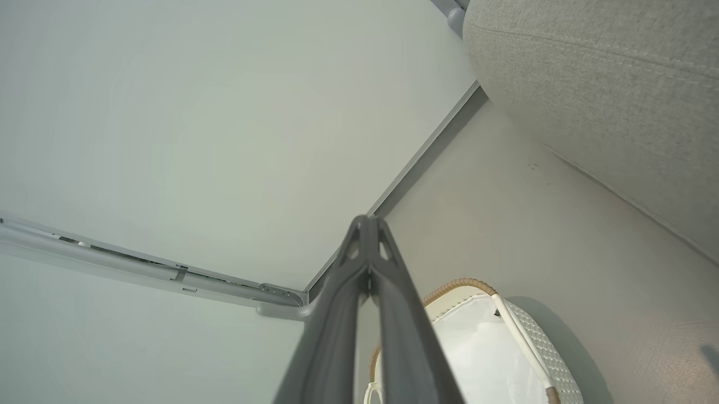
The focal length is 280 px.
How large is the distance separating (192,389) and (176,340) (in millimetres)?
121

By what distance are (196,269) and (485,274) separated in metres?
0.830

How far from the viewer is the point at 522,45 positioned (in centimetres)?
25.6

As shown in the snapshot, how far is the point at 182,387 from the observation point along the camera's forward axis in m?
0.589

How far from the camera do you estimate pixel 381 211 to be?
92.5 cm

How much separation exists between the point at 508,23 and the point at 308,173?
55.2 cm

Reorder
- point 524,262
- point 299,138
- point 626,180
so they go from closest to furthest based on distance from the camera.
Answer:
point 626,180, point 524,262, point 299,138

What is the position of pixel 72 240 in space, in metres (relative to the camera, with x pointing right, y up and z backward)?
(-0.782, -0.110, -0.717)

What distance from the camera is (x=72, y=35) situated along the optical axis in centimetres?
46.7

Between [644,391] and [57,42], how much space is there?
3.427 ft

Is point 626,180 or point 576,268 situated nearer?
point 626,180

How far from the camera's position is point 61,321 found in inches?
21.56

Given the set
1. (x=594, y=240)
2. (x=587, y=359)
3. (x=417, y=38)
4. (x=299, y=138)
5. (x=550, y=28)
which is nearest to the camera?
(x=550, y=28)

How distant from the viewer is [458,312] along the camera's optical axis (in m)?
0.451

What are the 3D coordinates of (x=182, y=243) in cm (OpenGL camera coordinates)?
(-51.6, -12.6, -79.7)

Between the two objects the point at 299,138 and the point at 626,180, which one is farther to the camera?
the point at 299,138

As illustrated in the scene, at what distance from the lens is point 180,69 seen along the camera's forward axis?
0.541 meters

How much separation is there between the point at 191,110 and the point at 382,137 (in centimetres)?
44.1

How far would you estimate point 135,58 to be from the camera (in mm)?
512

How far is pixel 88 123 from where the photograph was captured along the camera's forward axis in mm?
557

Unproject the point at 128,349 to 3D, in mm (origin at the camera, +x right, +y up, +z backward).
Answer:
(-504, -326, -579)

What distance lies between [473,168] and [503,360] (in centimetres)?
41.5

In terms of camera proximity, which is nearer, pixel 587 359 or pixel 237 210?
pixel 587 359
